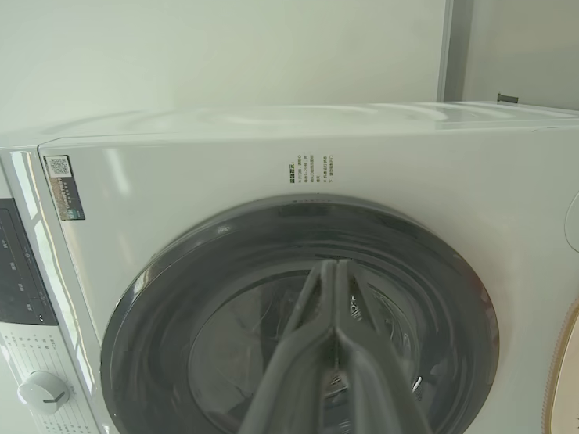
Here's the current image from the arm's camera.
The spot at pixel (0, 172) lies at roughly 0.435 m from the camera.
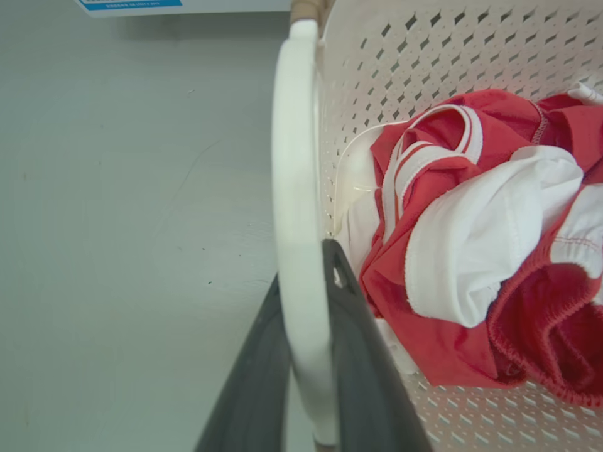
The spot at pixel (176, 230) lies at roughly 0.230 m from the camera.
